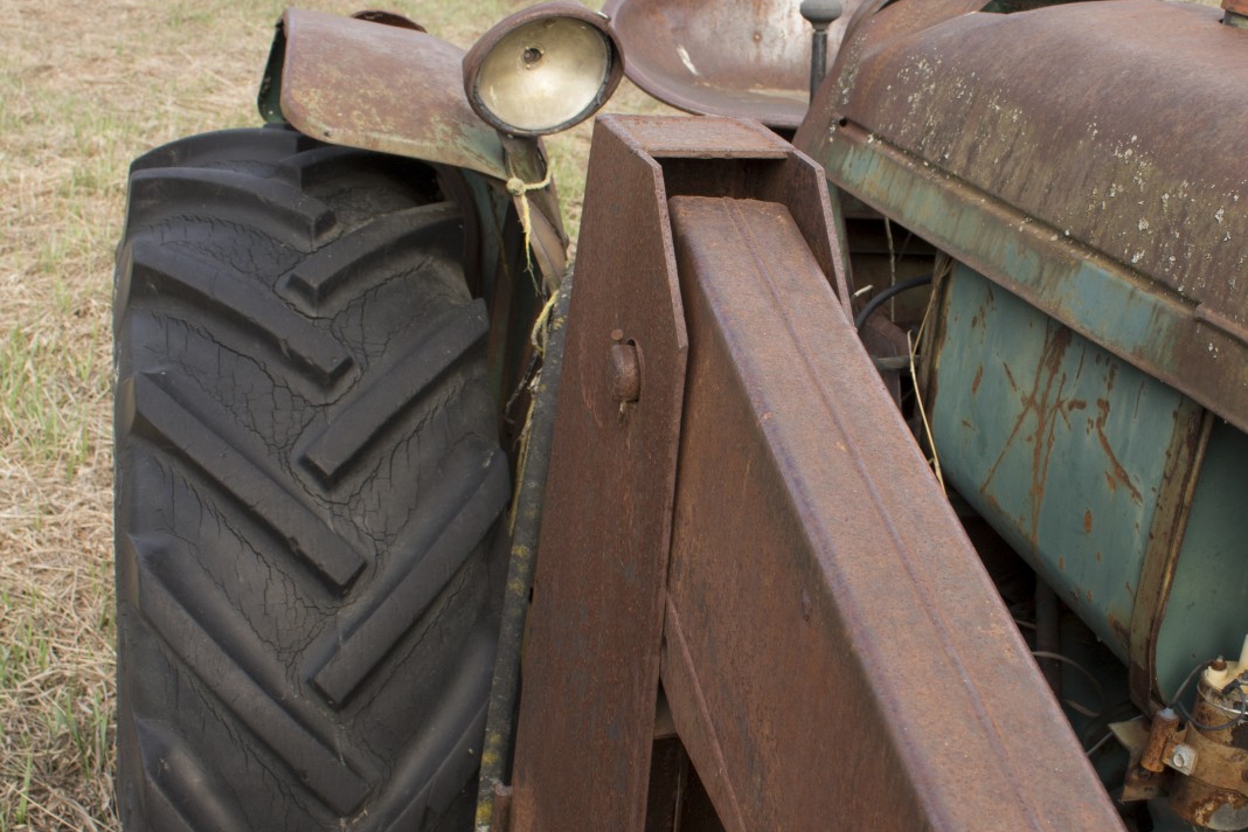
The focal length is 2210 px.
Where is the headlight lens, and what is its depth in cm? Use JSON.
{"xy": [543, 69], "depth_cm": 209.8}
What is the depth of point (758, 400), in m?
1.509
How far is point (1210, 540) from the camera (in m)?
1.797
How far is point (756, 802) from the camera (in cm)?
149.1
